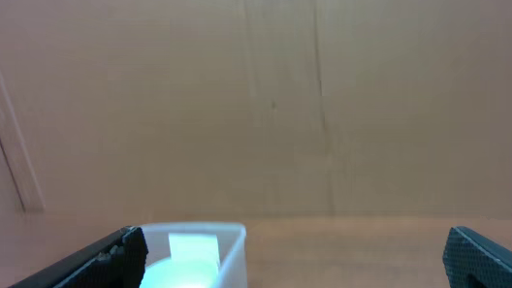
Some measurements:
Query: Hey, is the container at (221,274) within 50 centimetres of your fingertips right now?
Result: yes
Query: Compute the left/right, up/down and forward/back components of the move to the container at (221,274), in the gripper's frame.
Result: left by 8.0 centimetres, down by 22.7 centimetres, forward by 18.3 centimetres
